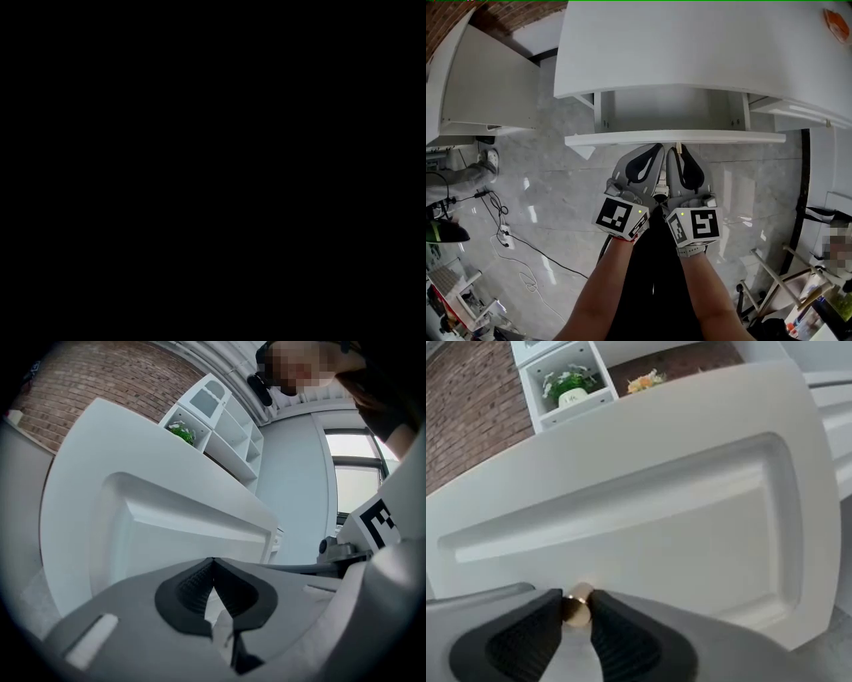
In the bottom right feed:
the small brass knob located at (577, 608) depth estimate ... 3.7 in
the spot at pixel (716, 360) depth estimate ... 31.8 in
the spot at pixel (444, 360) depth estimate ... 24.6 in
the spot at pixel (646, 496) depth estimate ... 4.4 in
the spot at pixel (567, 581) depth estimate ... 4.3 in
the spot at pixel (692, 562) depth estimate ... 4.6 in
